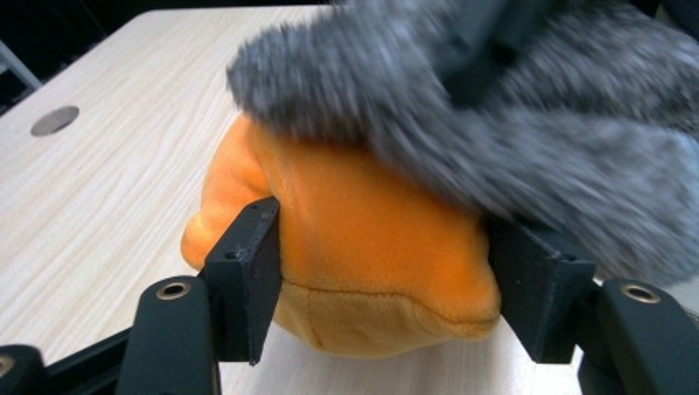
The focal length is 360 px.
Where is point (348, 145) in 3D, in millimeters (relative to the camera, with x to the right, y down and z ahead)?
(0, -12, 85)

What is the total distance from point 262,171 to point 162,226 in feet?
0.651

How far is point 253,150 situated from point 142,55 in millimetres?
447

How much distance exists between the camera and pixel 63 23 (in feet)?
5.816

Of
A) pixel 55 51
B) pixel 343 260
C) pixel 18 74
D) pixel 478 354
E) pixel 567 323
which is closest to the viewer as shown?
pixel 567 323

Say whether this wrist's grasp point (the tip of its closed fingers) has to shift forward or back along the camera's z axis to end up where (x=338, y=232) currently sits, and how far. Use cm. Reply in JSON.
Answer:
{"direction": "back", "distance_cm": 2.4}

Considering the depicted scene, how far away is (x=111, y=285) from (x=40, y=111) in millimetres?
292

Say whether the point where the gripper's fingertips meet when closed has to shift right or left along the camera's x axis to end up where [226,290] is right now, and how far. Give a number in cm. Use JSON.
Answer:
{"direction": "left", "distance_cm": 3.3}

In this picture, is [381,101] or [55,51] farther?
[55,51]

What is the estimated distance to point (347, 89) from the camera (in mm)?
81

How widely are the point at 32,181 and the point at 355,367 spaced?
13.08 inches

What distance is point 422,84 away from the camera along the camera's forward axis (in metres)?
0.076

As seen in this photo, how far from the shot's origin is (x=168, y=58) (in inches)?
16.76

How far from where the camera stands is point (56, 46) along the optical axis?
1780 mm

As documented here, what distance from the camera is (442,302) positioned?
3.22 inches

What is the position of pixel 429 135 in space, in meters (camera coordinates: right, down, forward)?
(0.018, -0.014, 0.079)

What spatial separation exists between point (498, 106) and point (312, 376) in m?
0.156

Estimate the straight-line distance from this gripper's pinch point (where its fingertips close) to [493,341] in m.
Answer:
0.107

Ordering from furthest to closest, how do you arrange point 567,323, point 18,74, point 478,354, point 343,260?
point 18,74 > point 478,354 > point 343,260 > point 567,323

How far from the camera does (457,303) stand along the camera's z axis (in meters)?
0.081

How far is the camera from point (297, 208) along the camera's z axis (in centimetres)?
9.2

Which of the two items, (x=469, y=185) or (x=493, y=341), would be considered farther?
(x=493, y=341)

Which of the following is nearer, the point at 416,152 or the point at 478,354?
the point at 416,152

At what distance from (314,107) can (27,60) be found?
2246 millimetres

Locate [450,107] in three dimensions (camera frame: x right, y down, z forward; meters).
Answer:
(0.022, -0.020, 0.077)

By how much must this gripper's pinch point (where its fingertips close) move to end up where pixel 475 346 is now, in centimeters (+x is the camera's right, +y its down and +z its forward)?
(5.2, 6.6, 6.2)

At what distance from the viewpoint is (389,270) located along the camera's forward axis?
8.4 cm
